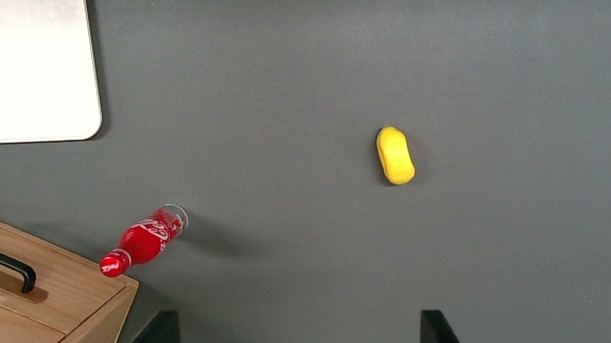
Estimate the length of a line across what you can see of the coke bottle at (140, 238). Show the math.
Physical span ~ 5.0 cm
Edges: (130, 227), (156, 255)
Span in pixels = sqrt((156 - 130)**2 + (255 - 227)**2) = 38 px
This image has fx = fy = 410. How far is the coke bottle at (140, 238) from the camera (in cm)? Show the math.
Depth = focal length * physical span / span in pixels = 410 * 5.0 / 38 = 53.9 cm
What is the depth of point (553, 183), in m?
0.639
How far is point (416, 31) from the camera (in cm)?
59.5
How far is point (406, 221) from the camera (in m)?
0.649
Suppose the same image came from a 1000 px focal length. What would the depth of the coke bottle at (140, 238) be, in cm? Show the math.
Depth = focal length * physical span / span in pixels = 1000 * 5.0 / 38 = 131.6 cm
